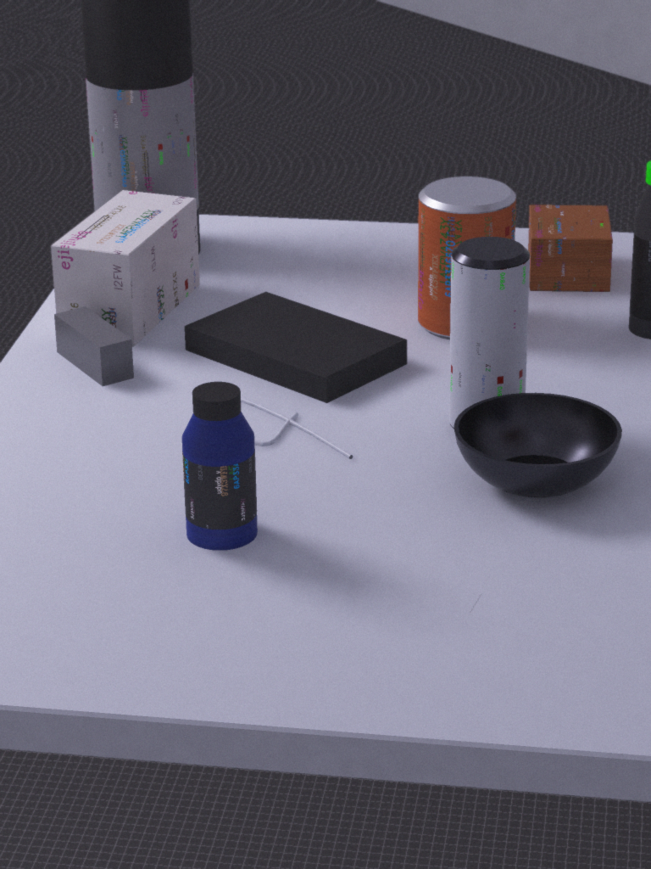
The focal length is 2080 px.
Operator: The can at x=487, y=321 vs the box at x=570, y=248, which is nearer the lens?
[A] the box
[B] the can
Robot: [B]
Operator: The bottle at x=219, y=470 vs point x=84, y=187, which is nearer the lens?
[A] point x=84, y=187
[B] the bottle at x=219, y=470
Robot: [B]
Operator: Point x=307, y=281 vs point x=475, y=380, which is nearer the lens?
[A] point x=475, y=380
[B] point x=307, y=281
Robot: [A]
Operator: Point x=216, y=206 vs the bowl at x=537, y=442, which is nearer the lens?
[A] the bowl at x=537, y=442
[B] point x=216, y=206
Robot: [A]
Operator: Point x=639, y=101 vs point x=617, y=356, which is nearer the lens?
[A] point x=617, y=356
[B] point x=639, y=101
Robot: [A]
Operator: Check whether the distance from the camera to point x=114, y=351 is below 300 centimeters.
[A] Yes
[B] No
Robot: [A]
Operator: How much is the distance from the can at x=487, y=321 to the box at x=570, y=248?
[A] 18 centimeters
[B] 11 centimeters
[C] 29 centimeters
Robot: [C]
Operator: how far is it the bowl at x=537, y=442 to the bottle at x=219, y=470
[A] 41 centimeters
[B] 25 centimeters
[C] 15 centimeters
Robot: [B]
